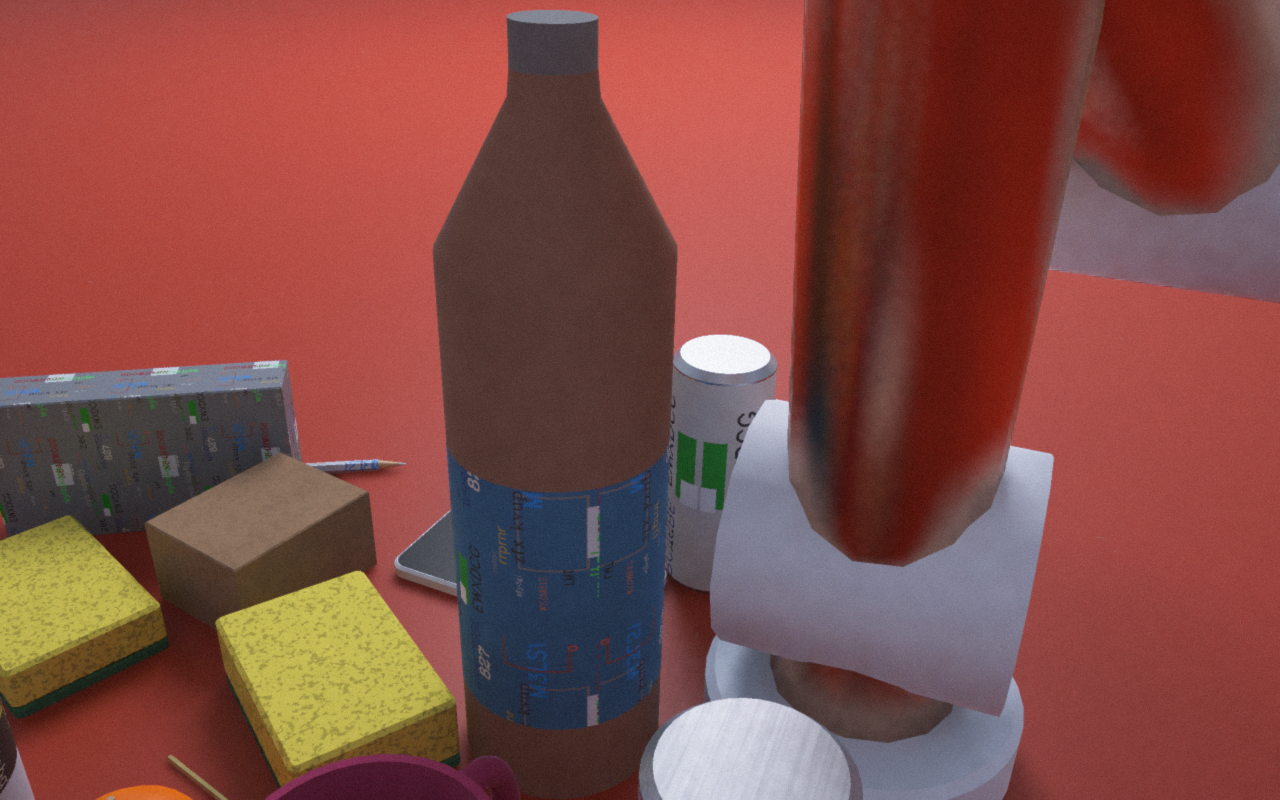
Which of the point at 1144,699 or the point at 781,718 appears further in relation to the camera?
the point at 1144,699

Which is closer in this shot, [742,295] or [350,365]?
[350,365]

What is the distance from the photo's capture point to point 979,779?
0.43m

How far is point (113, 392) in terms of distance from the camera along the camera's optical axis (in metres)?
0.59

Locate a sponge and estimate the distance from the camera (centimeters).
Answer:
(334, 680), 46.3 centimeters

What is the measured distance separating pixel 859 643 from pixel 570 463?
13.2 centimetres

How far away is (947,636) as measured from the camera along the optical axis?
390 mm

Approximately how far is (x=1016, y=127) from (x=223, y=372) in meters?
0.47

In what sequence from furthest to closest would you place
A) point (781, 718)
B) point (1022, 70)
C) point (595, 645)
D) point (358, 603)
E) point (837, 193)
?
point (358, 603)
point (595, 645)
point (781, 718)
point (837, 193)
point (1022, 70)

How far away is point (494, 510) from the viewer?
0.39 meters

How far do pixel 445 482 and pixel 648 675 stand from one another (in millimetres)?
264

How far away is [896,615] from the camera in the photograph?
395 mm

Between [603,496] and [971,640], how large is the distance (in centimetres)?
14.3

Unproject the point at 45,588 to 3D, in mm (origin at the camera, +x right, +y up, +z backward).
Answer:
(-294, -93, -530)

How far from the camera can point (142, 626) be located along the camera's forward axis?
1.699ft

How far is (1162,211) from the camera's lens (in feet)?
1.29

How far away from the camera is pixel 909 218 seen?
30.3 cm

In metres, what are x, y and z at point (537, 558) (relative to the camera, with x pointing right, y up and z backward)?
(-0.038, -0.059, -0.398)
